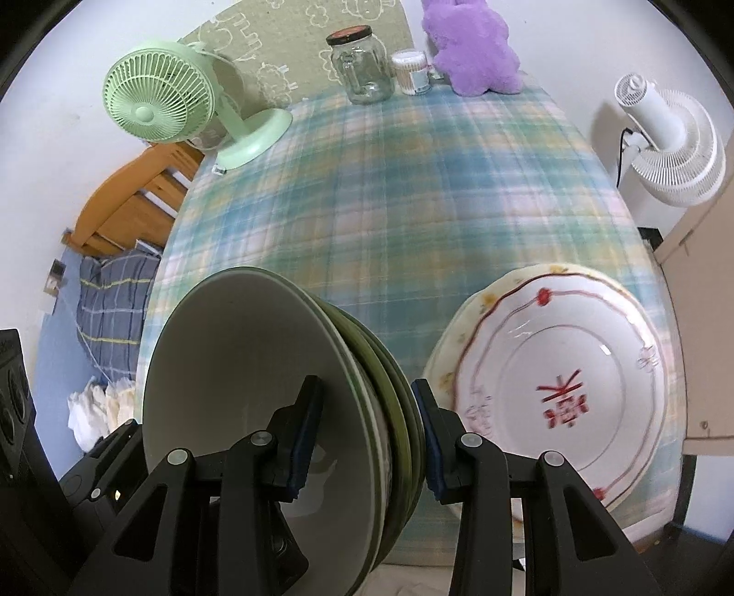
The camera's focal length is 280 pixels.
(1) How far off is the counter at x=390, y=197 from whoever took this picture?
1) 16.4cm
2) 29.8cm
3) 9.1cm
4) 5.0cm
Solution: 2
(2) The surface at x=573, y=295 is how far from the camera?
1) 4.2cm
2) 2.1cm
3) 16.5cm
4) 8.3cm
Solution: 3
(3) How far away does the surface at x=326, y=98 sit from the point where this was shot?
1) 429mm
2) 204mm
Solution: 1
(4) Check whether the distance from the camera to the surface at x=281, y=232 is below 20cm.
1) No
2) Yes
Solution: 1
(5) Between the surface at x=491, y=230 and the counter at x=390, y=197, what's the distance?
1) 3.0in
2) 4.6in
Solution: 2
